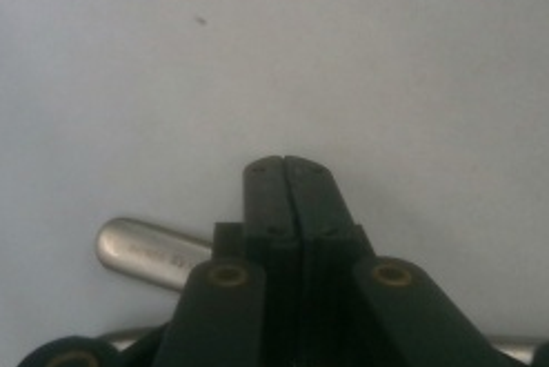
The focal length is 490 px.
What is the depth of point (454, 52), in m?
0.114
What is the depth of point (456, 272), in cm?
10.4
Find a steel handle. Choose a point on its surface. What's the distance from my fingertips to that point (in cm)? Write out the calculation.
Where the fingertips would meet: pixel (278, 191), depth ≈ 11.2 cm
Steel handle: pixel (152, 254), depth ≈ 11.3 cm
Ahead = object depth − fingertip depth = 11.3 − 11.2 = 0.1 cm
Right of the fingertips ≈ -2.9 cm
Down from the fingertips ≈ 1.5 cm
Distance = √(ahead² + right² + down²) = √(0.1² + (-2.9)² + 1.5²) = 3.3 cm
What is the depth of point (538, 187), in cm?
10.5
